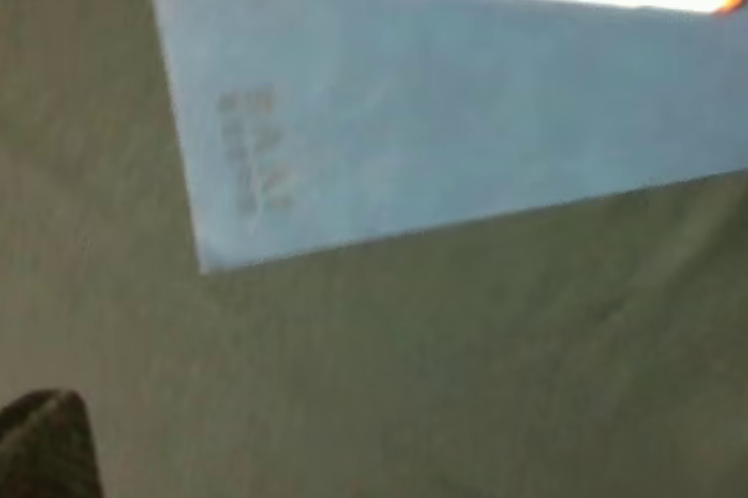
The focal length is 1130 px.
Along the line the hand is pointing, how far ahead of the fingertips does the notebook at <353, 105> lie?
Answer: 10.0 in ahead.
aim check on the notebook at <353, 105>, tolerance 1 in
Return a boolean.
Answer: False
